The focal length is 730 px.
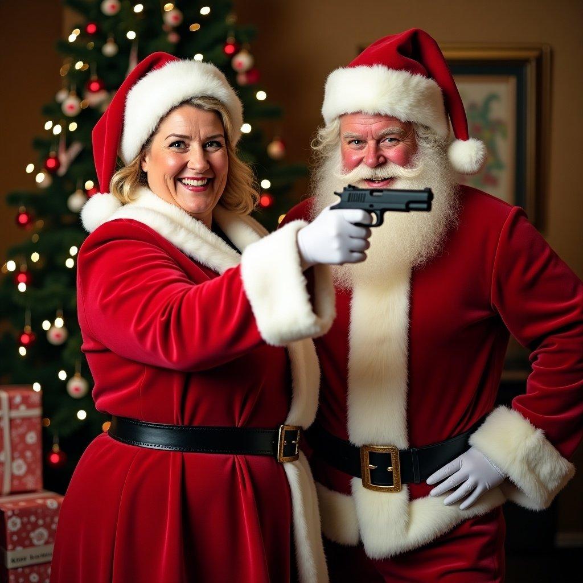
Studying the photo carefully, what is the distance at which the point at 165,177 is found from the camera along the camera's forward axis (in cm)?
195

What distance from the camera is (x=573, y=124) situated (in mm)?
4727

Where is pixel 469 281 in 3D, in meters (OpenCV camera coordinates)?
(0.50, -0.03, 2.07)

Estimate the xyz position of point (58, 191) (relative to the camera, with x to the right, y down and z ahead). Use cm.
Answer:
(-119, -51, 374)

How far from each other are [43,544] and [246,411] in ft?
6.36

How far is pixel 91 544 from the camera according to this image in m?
1.78

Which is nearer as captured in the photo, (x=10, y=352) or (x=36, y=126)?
(x=10, y=352)

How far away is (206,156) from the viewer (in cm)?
199

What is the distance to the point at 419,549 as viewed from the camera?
205cm

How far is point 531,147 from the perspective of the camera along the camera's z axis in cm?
471

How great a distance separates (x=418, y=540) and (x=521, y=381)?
264 centimetres

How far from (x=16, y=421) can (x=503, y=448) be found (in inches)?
92.1

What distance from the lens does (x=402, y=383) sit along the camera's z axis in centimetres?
205

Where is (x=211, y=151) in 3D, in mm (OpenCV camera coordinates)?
(-219, -384, 2010)

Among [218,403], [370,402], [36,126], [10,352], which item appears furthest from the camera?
[36,126]

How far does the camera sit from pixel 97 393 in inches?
75.1

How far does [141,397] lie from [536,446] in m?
1.08

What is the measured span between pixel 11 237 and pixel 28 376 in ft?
4.91

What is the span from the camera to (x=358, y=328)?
2090 mm

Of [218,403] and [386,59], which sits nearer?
[218,403]

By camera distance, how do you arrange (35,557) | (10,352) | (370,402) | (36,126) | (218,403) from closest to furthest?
(218,403), (370,402), (35,557), (10,352), (36,126)

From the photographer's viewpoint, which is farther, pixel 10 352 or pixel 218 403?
pixel 10 352

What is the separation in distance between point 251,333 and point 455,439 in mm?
852
